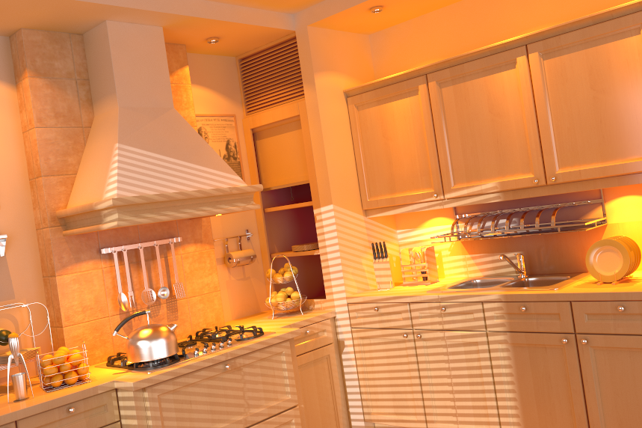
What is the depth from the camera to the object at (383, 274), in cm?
408.9
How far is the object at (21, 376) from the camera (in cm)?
281.3
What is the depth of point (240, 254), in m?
4.179
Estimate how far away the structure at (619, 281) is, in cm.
316.3
